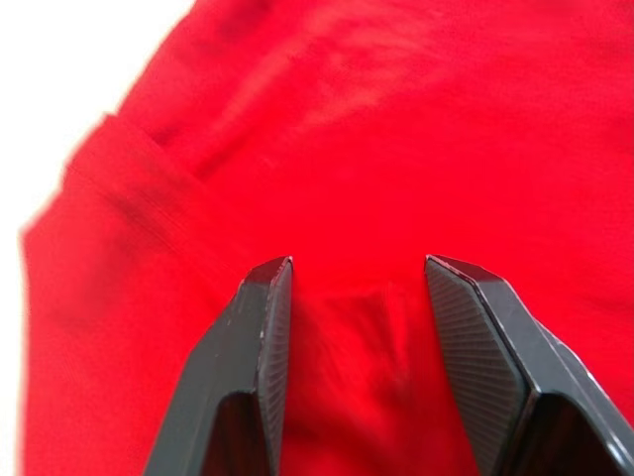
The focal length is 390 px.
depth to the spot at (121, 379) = 3.7 inches
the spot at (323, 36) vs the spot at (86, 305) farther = the spot at (323, 36)
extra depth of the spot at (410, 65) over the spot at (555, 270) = 1.4 inches
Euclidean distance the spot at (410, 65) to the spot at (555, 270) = 3.1 inches
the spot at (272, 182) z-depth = 4.6 inches
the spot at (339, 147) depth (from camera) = 4.7 inches
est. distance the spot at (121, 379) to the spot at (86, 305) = 0.9 inches
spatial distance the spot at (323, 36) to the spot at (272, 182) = 2.4 inches
